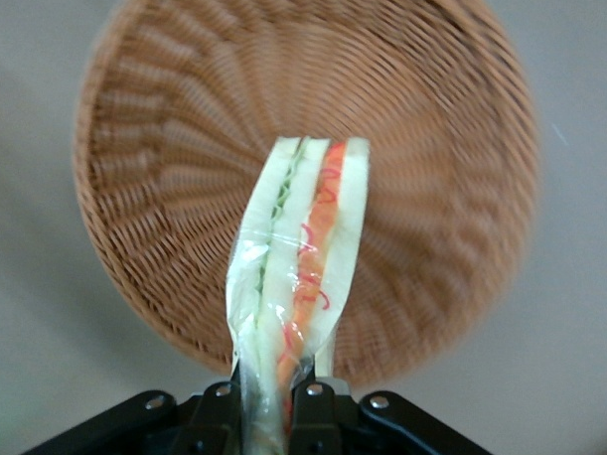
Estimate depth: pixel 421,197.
269 mm.
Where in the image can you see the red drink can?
I can't find the red drink can in this picture.
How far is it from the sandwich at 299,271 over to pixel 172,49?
192 mm.
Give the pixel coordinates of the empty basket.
168,172
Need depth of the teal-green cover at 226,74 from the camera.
I can't see the teal-green cover here.
